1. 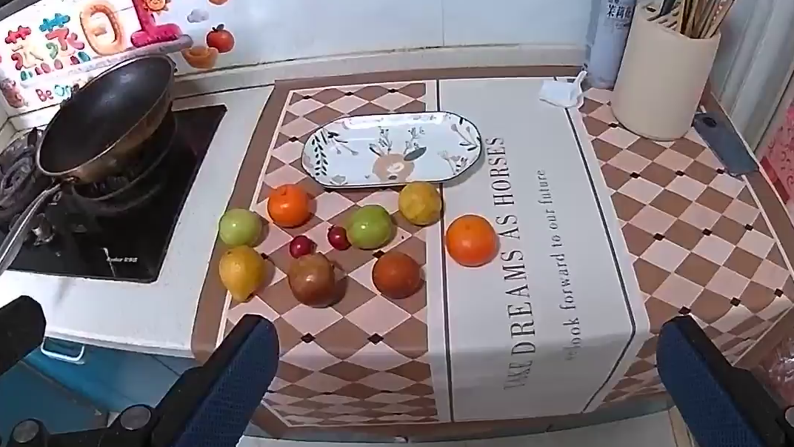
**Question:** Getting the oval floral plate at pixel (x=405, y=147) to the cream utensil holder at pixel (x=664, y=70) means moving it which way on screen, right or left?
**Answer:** right

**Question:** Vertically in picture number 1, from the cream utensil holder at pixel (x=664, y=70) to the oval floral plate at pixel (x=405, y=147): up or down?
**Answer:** down

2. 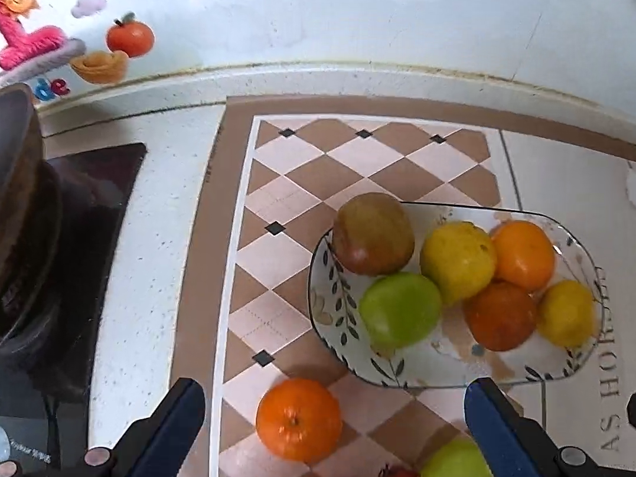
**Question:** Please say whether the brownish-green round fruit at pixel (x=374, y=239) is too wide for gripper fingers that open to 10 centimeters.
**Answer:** no

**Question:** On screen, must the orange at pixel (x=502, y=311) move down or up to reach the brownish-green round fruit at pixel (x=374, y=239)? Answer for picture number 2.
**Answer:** up

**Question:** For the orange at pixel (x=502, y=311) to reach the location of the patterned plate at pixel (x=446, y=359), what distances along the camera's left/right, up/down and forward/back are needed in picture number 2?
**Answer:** 3 centimeters left / 4 centimeters down / 3 centimeters forward

